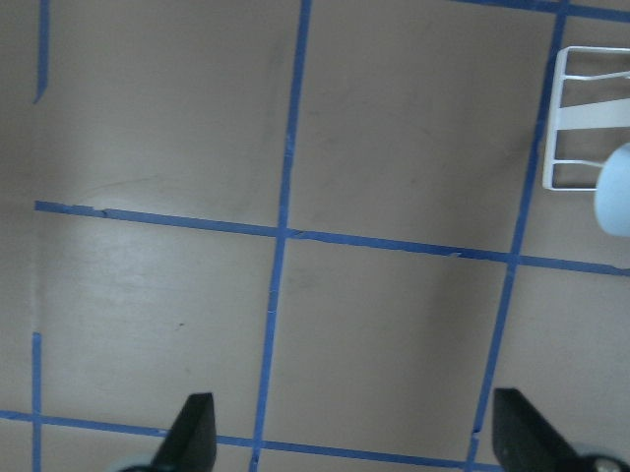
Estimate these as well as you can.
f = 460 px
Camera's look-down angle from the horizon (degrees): 79
